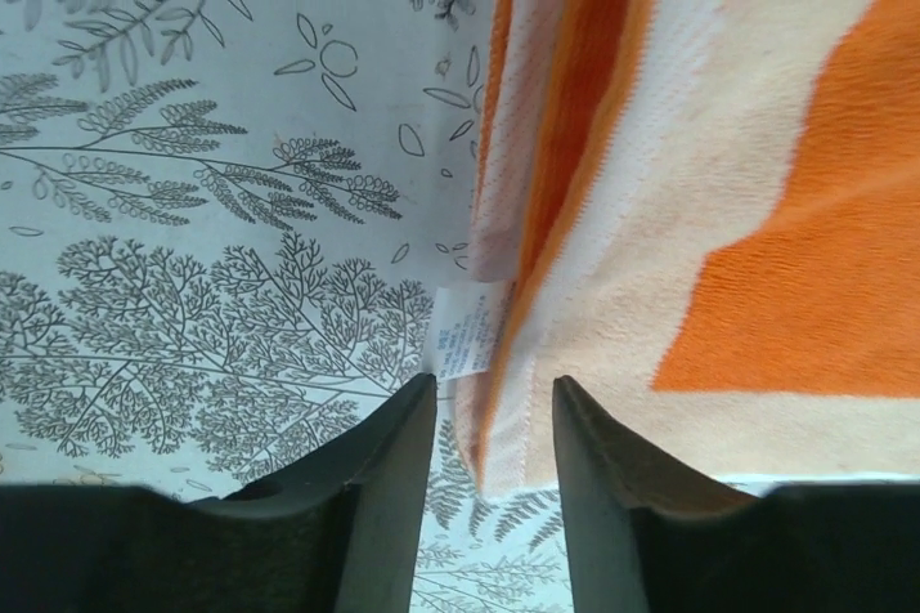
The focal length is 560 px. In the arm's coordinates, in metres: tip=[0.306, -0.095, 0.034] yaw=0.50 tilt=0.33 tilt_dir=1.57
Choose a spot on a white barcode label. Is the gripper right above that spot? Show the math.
White barcode label: pixel (467, 303)
Where the gripper would land: (482, 336)
Gap right in the image: about -0.004 m
Gap up in the image: about 0.010 m
Image right, in the arm's axes = (cos(yaw), sin(yaw)) = (cos(0.50), sin(0.50)) = (0.878, 0.479)
Image up, in the arm's axes = (-sin(yaw), cos(yaw)) = (-0.479, 0.878)
Move = gap right * image right + gap up * image up = -0.004 * (0.878, 0.479) + 0.010 * (-0.479, 0.878) = (-0.008, 0.007) m
Target = tip + move = (0.306, -0.095) + (-0.008, 0.007) = (0.298, -0.088) m
Length of the move = sqrt((-0.008)^2 + 0.007^2) = 0.011 m
Lined up (within 0.02 m)? 0.011 < 0.02, so yes
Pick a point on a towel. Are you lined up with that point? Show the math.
Towel: pixel (782, 269)
Where the gripper would land: (482, 336)
Gap right in the image: about 0.085 m
Gap up in the image: about 0.023 m
Image right, in the arm's axes = (cos(yaw), sin(yaw)) = (cos(0.50), sin(0.50)) = (0.878, 0.479)
Image up, in the arm's axes = (-sin(yaw), cos(yaw)) = (-0.479, 0.878)
Move = gap right * image right + gap up * image up = 0.085 * (0.878, 0.479) + 0.023 * (-0.479, 0.878) = (0.064, 0.061) m
Target = tip + move = (0.306, -0.095) + (0.064, 0.061) = (0.370, -0.034) m
Length of the move = sqrt(0.064^2 + 0.061^2) = 0.088 m
Lined up (within 0.02 m)? 0.088 >= 0.02, so no
